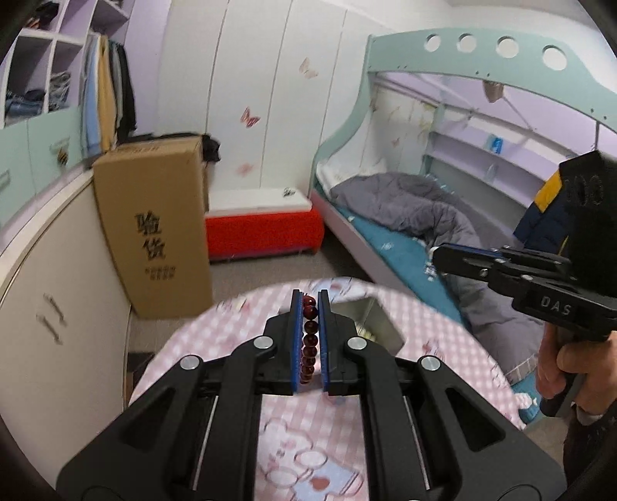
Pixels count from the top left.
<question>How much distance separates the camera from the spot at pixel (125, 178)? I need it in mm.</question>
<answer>636mm</answer>
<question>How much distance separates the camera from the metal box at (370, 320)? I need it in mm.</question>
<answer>336mm</answer>
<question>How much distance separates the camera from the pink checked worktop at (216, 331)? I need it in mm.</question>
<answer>307mm</answer>
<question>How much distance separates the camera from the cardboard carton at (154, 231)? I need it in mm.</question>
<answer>792mm</answer>
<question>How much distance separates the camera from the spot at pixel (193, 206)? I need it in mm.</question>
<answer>823mm</answer>
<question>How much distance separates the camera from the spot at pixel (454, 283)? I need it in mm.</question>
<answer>820mm</answer>
